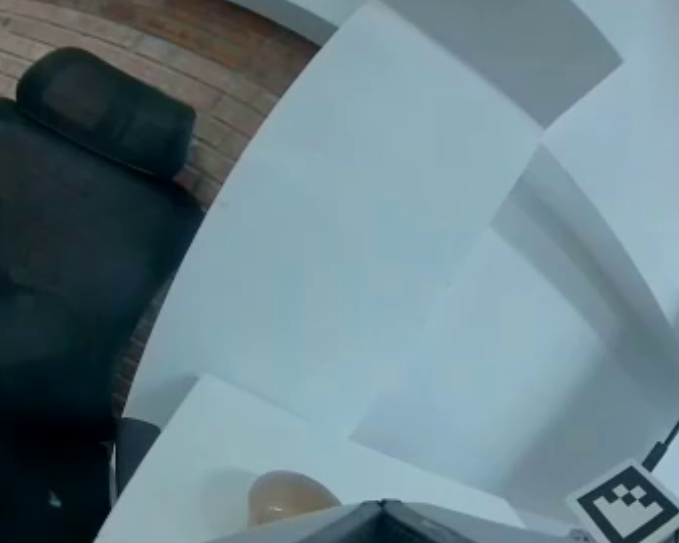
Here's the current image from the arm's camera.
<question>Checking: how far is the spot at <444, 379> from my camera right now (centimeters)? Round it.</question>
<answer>73 centimeters.</answer>
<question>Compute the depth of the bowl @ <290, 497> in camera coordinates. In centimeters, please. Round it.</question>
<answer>28 centimeters.</answer>
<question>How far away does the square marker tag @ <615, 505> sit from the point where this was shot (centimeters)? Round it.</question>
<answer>11 centimeters.</answer>
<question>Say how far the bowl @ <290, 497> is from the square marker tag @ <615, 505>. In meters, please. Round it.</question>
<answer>0.31 meters.</answer>
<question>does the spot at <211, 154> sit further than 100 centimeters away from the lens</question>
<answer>No.</answer>
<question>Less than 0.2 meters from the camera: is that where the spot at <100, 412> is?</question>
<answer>No.</answer>
